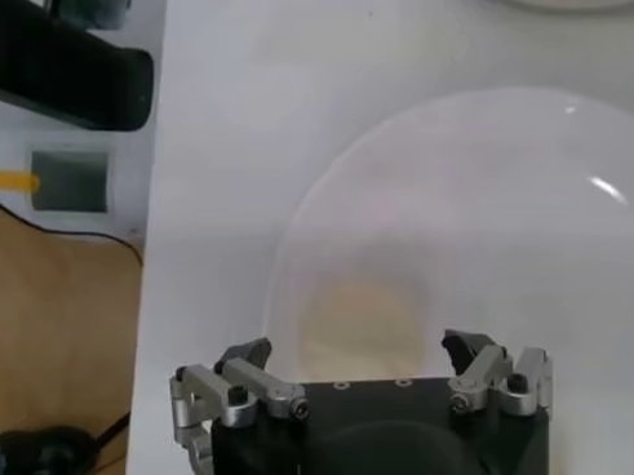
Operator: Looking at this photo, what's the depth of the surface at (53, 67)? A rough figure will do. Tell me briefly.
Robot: Roughly 30 inches from the viewpoint.
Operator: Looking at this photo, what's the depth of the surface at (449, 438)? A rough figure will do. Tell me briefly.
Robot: Roughly 5 inches from the viewpoint.
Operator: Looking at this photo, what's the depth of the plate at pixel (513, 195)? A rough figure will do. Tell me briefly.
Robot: Roughly 11 inches from the viewpoint.
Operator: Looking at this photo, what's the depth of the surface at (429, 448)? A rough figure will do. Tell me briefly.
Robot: Roughly 5 inches from the viewpoint.
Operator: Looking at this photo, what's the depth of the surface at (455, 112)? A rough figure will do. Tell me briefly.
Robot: Roughly 11 inches from the viewpoint.
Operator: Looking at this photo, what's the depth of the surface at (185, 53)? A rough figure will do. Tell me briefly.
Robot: Roughly 13 inches from the viewpoint.
